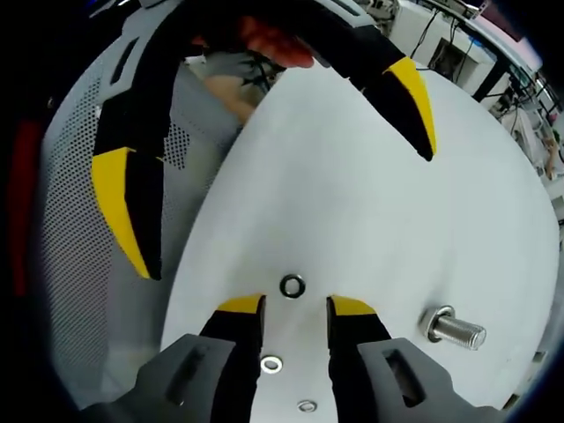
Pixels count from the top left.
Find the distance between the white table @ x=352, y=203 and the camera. approximately 0.149 m
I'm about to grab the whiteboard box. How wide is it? I can't find the whiteboard box in this picture.
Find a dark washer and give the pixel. x=291, y=285
